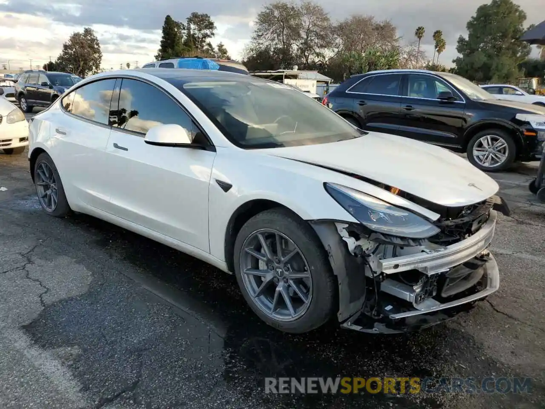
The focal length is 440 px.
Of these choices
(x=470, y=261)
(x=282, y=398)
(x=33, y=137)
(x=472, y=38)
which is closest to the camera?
(x=282, y=398)

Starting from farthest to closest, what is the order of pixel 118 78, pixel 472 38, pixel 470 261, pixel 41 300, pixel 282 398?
pixel 472 38, pixel 118 78, pixel 41 300, pixel 470 261, pixel 282 398

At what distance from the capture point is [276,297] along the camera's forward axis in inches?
107

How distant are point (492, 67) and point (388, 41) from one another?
13.4m

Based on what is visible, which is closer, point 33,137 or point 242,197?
point 242,197

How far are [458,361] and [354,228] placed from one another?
3.35ft

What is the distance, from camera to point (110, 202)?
3.86 m

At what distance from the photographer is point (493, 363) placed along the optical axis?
8.18 feet

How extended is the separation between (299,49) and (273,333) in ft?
172

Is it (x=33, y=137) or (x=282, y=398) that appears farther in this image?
(x=33, y=137)

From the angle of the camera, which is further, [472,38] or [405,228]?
[472,38]

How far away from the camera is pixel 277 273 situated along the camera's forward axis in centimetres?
271

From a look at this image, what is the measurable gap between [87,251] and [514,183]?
251 inches

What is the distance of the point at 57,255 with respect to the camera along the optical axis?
3.96 meters

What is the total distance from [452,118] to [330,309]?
6.73m

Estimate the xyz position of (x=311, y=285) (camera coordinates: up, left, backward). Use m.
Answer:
(-0.46, -0.22, -2.49)

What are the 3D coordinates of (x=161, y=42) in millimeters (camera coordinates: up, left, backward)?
(24610, 16893, -67125)

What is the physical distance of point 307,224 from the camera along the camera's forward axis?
98.0 inches

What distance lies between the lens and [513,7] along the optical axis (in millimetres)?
53844

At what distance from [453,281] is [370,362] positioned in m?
0.66

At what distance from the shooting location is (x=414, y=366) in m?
2.47

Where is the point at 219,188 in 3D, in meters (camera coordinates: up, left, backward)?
(0.10, 0.35, -2.90)

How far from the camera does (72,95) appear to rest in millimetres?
4590
